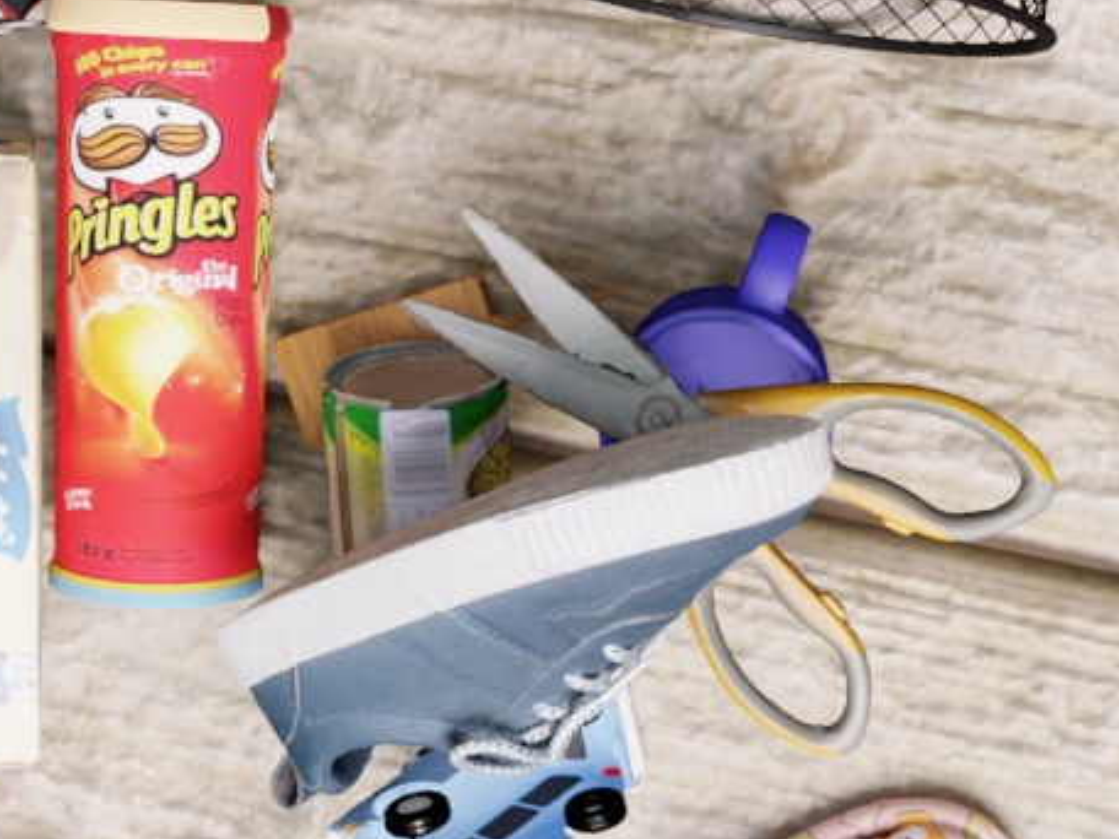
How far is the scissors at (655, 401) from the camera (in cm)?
74.7
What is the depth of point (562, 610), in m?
0.685
